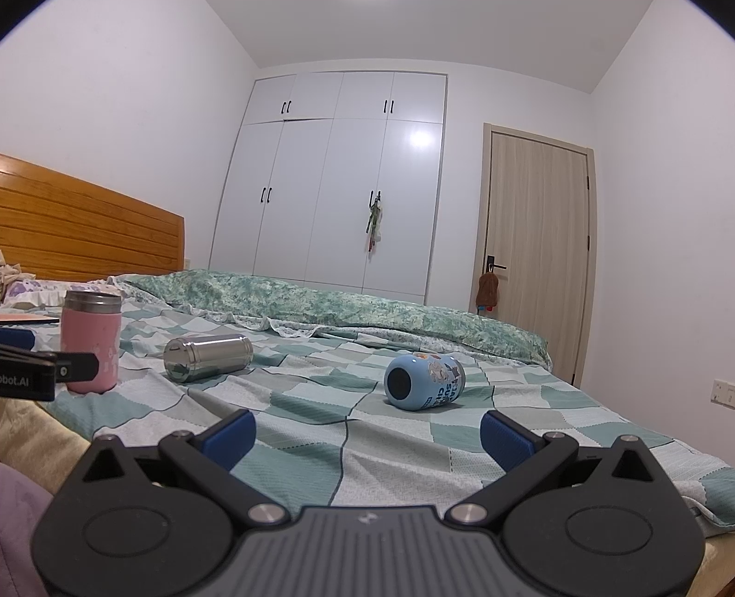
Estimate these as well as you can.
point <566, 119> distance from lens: 2195 mm
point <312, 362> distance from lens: 644 mm
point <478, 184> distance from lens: 2286 mm
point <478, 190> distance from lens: 2283 mm
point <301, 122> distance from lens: 2532 mm
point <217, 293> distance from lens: 1304 mm
